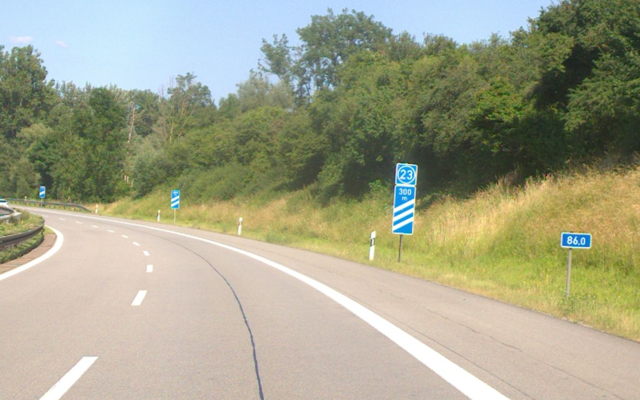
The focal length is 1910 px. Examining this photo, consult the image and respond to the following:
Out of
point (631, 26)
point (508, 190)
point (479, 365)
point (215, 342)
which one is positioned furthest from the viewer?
point (508, 190)

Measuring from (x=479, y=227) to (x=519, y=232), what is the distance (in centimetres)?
634

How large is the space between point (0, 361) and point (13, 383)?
2.49 m

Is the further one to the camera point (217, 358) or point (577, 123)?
point (577, 123)

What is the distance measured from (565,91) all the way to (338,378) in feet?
165

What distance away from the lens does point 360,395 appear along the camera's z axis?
16.1 metres

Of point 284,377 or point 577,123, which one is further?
point 577,123

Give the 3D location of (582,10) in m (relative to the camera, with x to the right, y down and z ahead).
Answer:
(8.94, -6.42, 65.43)

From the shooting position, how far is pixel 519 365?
754 inches

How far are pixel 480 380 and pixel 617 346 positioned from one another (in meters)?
4.73

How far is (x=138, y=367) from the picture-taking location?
62.3 ft

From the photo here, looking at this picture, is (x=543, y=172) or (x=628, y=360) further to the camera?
(x=543, y=172)

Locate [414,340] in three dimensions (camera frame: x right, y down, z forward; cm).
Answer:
(114, 168, 2308)

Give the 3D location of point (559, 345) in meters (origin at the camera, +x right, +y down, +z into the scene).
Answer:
(2.75, 1.66, 21.95)

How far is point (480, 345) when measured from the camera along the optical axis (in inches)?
877

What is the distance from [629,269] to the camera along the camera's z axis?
142ft

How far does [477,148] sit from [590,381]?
196ft

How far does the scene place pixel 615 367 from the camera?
19000 mm

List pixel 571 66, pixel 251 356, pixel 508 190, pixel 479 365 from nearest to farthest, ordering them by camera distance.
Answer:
1. pixel 479 365
2. pixel 251 356
3. pixel 571 66
4. pixel 508 190

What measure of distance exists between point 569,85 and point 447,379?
1969 inches

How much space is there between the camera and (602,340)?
907 inches

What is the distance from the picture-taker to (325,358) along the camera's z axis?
20050mm

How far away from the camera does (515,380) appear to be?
17.6 metres
